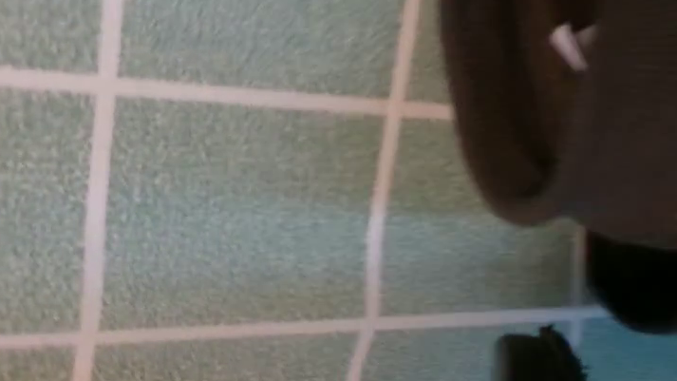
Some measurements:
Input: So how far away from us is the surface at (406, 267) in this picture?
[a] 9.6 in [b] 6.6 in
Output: [b] 6.6 in
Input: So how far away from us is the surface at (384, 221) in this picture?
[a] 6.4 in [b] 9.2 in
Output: [a] 6.4 in
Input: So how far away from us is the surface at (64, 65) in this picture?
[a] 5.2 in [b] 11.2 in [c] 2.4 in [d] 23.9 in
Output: [a] 5.2 in
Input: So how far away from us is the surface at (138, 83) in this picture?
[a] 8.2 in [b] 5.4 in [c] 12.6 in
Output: [b] 5.4 in
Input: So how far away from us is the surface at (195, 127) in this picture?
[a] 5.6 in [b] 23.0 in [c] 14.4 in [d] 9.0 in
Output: [a] 5.6 in
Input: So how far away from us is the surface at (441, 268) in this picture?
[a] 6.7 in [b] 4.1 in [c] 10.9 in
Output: [a] 6.7 in
